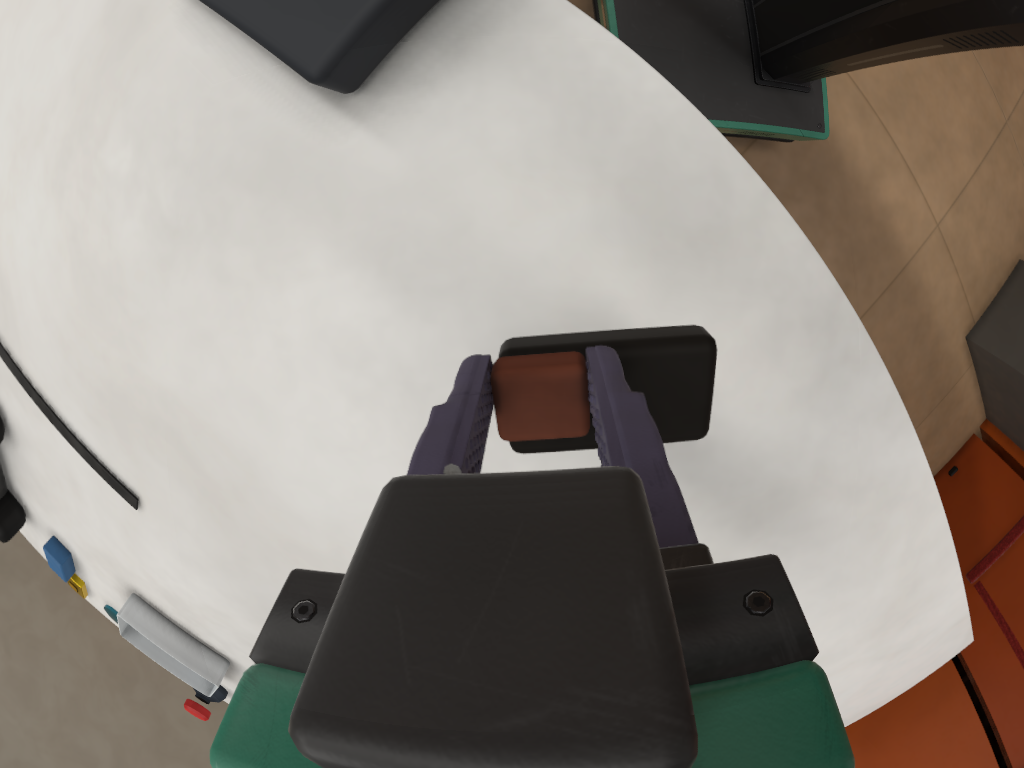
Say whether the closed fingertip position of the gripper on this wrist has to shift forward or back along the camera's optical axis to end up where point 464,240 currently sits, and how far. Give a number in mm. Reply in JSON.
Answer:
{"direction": "forward", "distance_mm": 117}

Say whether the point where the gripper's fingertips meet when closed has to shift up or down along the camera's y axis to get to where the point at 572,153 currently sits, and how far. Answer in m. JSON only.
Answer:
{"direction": "up", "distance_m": 0.141}

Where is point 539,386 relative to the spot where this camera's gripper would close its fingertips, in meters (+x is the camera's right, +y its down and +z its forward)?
(-0.001, 0.006, -0.014)

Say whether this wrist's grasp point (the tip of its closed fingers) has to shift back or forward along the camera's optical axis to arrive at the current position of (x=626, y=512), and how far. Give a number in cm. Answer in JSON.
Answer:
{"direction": "back", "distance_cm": 12.6}

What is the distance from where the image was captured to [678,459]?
351 millimetres

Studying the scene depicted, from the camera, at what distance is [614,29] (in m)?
0.580

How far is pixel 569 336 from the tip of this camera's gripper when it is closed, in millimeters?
21

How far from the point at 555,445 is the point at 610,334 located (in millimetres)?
52

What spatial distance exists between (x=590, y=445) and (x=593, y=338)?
4.6cm

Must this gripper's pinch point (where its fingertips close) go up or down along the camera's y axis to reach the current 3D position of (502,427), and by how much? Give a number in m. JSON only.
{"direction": "down", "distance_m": 0.021}

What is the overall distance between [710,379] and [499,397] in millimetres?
86

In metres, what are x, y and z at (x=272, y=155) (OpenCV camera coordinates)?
(-0.175, -0.167, 0.261)

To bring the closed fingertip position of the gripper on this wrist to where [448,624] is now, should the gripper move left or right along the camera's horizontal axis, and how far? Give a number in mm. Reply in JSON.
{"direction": "left", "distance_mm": 16}

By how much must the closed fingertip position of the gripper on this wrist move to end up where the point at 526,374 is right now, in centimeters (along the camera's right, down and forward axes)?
(-0.6, 0.2, -1.5)

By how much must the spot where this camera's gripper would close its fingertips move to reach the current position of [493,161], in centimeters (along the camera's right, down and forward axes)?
(-2.2, -13.7, 9.2)

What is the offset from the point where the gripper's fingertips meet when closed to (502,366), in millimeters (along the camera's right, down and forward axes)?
(-14, -1, -10)

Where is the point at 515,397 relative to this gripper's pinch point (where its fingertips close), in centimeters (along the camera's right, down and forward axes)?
(-0.9, 1.0, -1.2)

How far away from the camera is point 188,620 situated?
0.613 metres

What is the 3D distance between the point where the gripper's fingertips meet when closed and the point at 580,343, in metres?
0.019

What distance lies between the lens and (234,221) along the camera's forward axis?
0.284m
